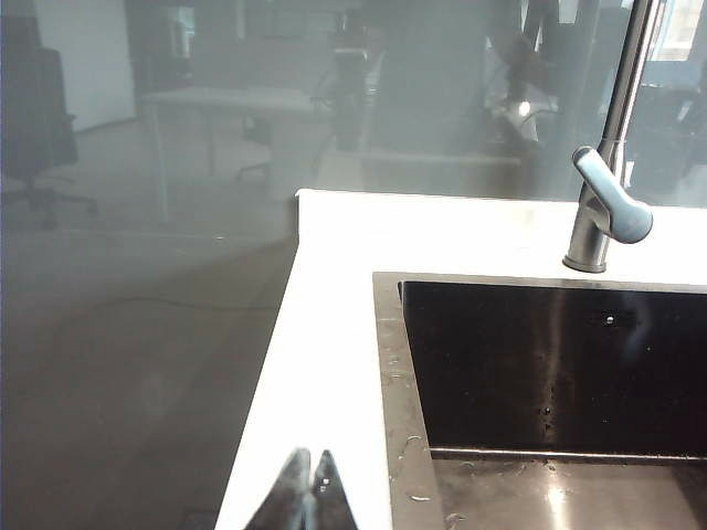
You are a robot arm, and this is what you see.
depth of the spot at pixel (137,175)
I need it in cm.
59.9cm or so.
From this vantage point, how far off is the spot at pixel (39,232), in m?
0.617m.
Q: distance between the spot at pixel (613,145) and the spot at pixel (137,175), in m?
Approximately 0.540m.
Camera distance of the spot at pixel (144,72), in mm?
The camera is 561mm from the spot at pixel (144,72).
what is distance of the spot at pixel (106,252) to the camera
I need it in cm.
I'd say 63.1cm.
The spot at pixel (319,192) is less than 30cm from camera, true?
no
